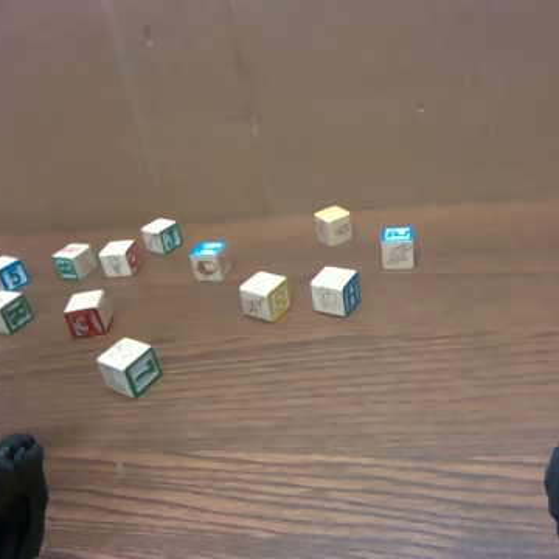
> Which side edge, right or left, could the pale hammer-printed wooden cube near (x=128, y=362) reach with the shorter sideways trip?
left
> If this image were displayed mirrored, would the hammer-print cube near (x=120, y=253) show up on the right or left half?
right
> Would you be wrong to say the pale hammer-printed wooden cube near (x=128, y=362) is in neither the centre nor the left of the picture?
yes
